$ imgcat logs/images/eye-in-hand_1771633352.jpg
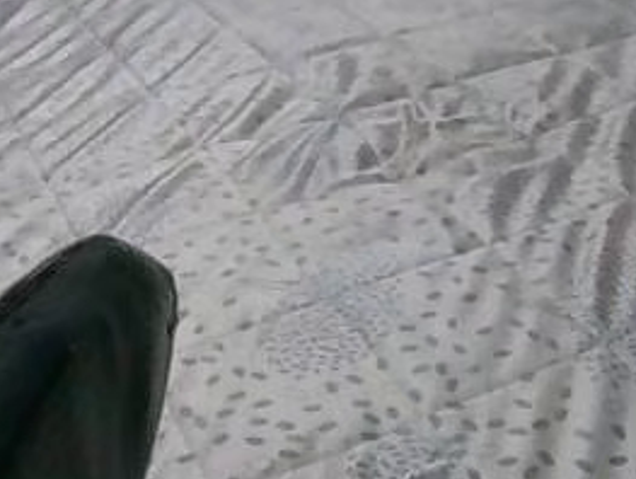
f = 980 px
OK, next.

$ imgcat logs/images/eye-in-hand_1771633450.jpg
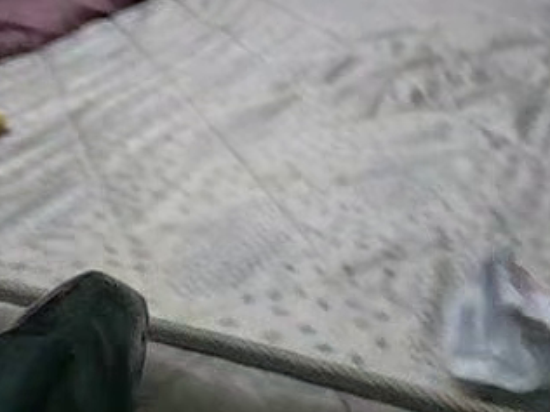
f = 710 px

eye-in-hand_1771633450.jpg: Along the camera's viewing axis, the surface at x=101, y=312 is 9 cm out.
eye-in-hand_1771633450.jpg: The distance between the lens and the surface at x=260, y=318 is 36 cm.
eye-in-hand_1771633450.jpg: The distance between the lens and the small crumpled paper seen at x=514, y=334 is 29 cm.
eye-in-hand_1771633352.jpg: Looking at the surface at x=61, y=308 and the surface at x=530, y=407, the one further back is the surface at x=530, y=407.
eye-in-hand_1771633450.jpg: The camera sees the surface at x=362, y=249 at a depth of 41 cm.
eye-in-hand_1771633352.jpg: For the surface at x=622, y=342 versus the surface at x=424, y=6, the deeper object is the surface at x=424, y=6.
